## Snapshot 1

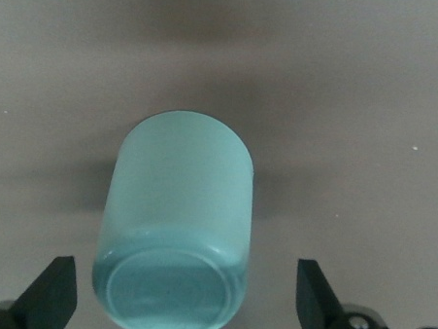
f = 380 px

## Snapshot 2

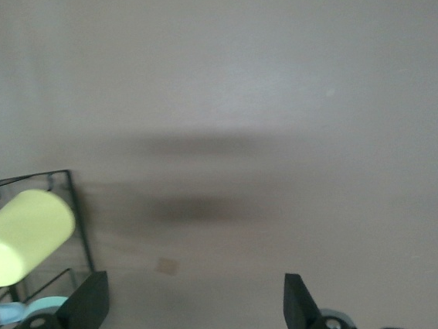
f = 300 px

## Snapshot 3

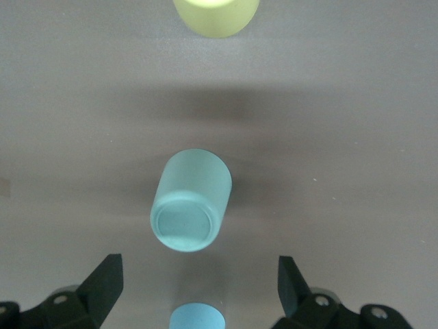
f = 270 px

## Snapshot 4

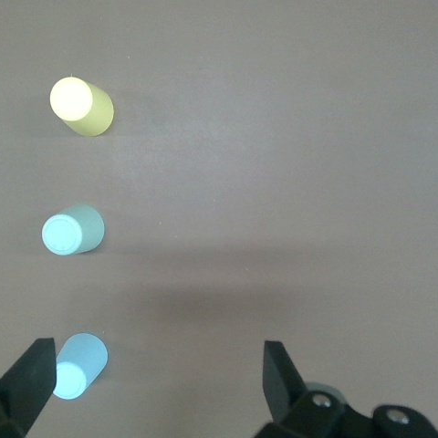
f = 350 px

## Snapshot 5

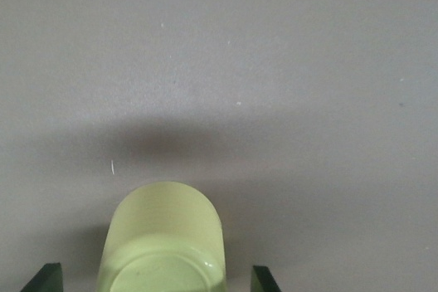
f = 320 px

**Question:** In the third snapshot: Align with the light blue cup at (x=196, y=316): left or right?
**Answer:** left

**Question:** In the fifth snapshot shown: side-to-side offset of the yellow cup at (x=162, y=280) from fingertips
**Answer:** right by 0.3 centimetres

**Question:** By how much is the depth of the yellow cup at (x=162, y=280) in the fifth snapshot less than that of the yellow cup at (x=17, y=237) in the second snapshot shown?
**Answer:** 13.7 centimetres

